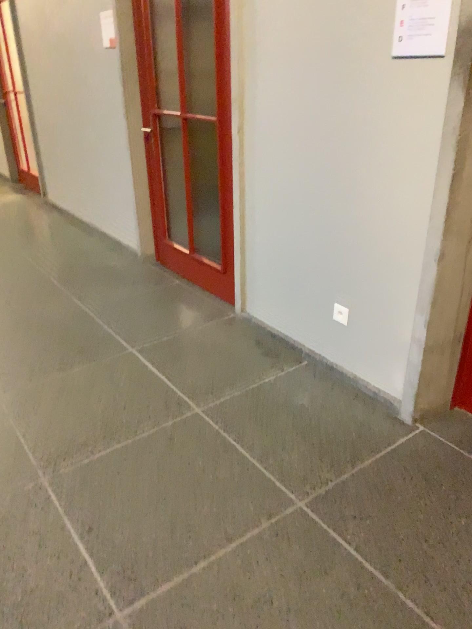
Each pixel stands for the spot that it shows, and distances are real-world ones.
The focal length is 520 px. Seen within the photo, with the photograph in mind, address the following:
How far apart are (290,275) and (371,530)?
1.31 meters

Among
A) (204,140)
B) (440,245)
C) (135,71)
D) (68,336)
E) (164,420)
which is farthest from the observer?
(204,140)

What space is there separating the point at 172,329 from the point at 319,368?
0.92 metres

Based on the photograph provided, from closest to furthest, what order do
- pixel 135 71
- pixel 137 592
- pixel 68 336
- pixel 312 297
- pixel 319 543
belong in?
pixel 137 592 < pixel 319 543 < pixel 312 297 < pixel 68 336 < pixel 135 71

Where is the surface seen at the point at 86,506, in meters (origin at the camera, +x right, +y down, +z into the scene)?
(-0.53, 0.70, 1.84)

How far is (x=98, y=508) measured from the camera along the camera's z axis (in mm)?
1828

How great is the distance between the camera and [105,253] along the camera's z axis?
14.1 feet

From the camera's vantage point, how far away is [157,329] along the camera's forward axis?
120 inches

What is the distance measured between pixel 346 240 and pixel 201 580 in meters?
1.44

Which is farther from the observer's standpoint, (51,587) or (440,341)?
(440,341)

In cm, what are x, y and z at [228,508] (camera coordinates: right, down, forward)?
(-2, 71, 183)

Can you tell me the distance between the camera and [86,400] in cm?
242

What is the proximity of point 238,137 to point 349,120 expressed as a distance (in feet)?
2.41

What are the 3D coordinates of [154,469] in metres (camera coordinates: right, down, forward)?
(-0.31, 0.62, 2.01)

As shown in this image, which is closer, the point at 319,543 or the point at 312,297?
the point at 319,543

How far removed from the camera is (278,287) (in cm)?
277

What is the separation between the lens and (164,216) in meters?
3.85

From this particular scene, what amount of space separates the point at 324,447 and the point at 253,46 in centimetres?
182

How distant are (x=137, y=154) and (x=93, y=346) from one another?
1516mm

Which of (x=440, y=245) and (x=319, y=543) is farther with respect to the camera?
(x=440, y=245)

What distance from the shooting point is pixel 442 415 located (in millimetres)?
2236

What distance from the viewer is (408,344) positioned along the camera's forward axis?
210 cm

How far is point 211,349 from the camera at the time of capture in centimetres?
283
